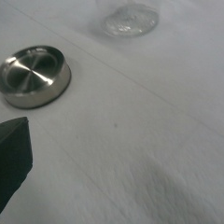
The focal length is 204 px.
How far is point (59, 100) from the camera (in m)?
0.197
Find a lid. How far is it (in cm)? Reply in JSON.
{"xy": [33, 75], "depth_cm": 19.5}
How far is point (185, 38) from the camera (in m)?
0.225
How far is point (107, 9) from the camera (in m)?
0.281
